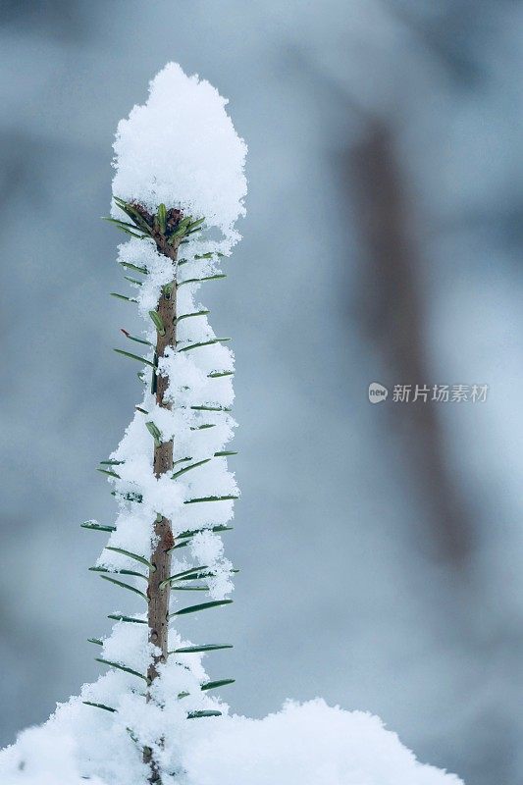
For real, which is bigger: the green pine needle at (200,607) or the snow-covered sapling at (177,384)? Answer in a sentence.
Answer:
The snow-covered sapling is bigger in reality.
Report the depth value at the green pine needle at (200,607). Answer in a sentence.
Answer:
The depth is 11.8 inches.
How far does the camera sit from the snow-covered sapling at (177,384)? Tell me briefly.
Answer:
Around 11.9 inches.
